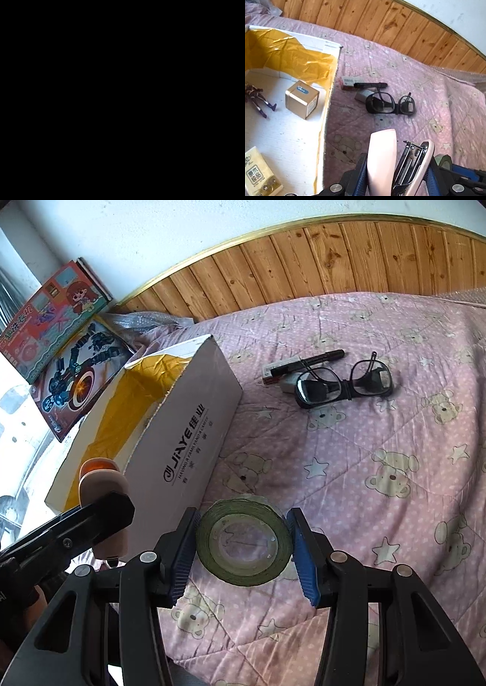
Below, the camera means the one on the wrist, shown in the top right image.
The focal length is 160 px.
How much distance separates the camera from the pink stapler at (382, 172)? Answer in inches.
around 3.5 inches
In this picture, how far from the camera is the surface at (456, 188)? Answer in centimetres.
around 6.4 centimetres
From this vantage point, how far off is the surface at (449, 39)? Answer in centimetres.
around 65.9 centimetres
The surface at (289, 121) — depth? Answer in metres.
around 0.280 metres
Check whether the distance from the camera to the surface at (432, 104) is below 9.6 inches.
no
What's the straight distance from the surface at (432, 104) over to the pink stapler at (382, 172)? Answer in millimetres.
around 477 millimetres
